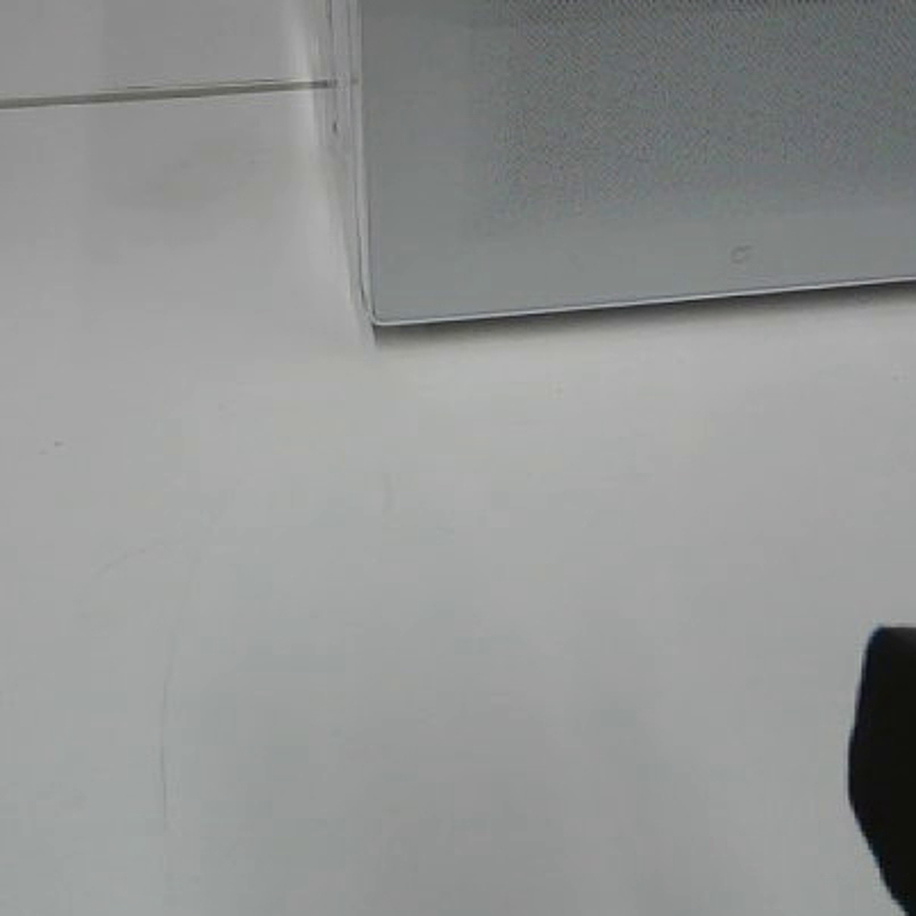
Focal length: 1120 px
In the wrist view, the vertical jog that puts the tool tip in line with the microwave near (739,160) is 3.5 centimeters up.
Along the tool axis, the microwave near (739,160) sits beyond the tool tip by 40.7 centimeters.
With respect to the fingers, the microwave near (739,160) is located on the right.
